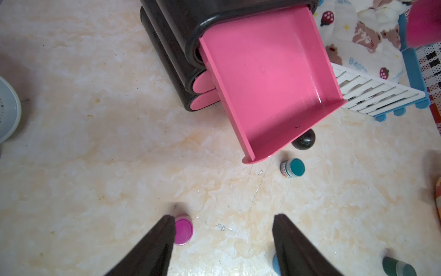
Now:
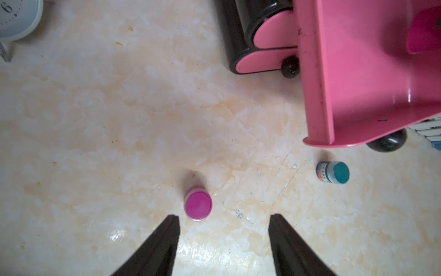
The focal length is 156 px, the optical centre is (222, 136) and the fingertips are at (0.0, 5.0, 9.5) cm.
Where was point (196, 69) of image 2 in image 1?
[159, 116]
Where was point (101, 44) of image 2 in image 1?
[75, 120]
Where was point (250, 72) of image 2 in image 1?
[204, 106]
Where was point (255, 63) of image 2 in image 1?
[204, 101]
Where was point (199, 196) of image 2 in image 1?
[180, 223]
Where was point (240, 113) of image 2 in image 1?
[205, 141]
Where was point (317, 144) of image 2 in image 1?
[248, 162]
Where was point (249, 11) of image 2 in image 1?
[184, 72]
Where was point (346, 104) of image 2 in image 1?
[269, 122]
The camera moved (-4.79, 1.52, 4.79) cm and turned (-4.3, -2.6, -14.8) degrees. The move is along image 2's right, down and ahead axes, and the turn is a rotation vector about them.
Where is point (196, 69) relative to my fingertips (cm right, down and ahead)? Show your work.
Same point in image 1: (159, 116)
Lens distortion: small
Corrected for the turn = (159, 116) rotated by (4.3, 2.6, 14.8) degrees = (175, 90)
Shift in x = 175 - 196 = -21 px
Pixels from centre = 175 - 222 = -47 px
Depth = (focal length * move right - pixels from centre * move ahead) / shift = (156 * (-4.79) - (-47) * 4.79) / (-21) = (-747.24 - (-225.13)) / (-21) = -522.11 / (-21) = 24.9 cm
Right of the camera ≈ -4.3 cm
Down from the camera ≈ -10.1 cm
Offset = (right, down, depth) - fingertips = (-4.3, -10.1, 24.9) - (0.0, 5.0, 9.5) = (-4.3, -15.1, 15.4) cm
Would the fingertips close on that exact spot? no
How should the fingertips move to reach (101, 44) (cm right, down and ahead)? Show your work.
Same point in image 1: (75, 120)
Lens distortion: small, but non-square pixels can throw off triangulation
Depth by eye ≈ 21.1 cm
Right of the camera ≈ -16.6 cm
Down from the camera ≈ -11.7 cm
Offset = (right, down, depth) - fingertips = (-16.6, -11.7, 21.1) - (0.0, 5.0, 9.5) = (-16.6, -16.7, 11.6) cm
Would the fingertips close on that exact spot? no
